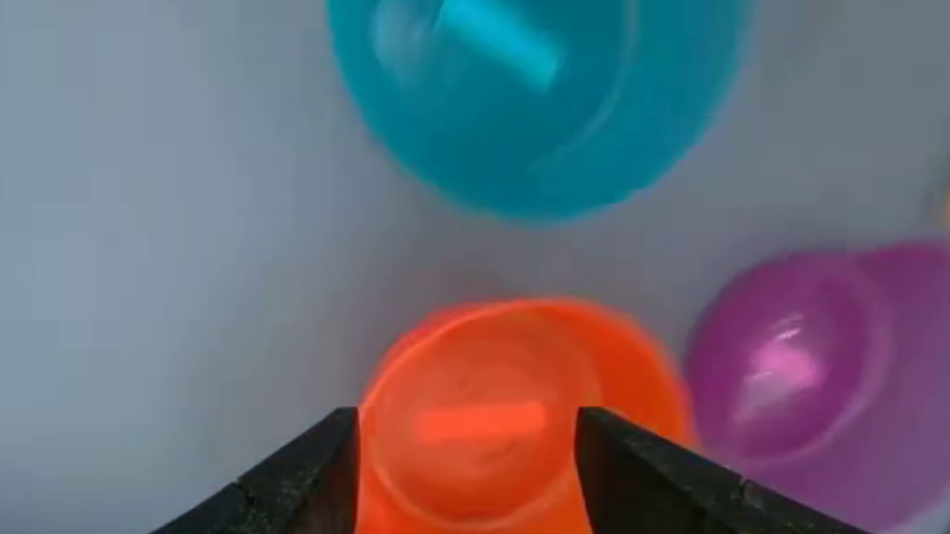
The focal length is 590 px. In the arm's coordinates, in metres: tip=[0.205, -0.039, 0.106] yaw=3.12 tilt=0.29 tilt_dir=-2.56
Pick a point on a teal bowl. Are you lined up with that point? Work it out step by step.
Teal bowl: at (538, 100)
Where the gripper would land: (367, 328)
Gap right in the image ≈ 0.063 m
Gap up in the image ≈ 0.083 m
Image right, in the arm's axes = (cos(yaw), sin(yaw)) = (cos(3.12), sin(3.12)) = (-1.000, 0.022)
Image up, in the arm's axes = (-sin(yaw), cos(yaw)) = (-0.022, -1.000)
Move = gap right × image right + gap up × image up = 0.063 × (-1.000, 0.022) + 0.083 × (-0.022, -1.000) = (-0.065, -0.082) m
New position = tip + move = (0.205, -0.039) + (-0.065, -0.082) = (0.140, -0.121) m
Distance to move = √((-0.065)² + (-0.082)²) = 0.105 m
Lined up (within 0.02 m)? 0.105 ≥ 0.02, so no
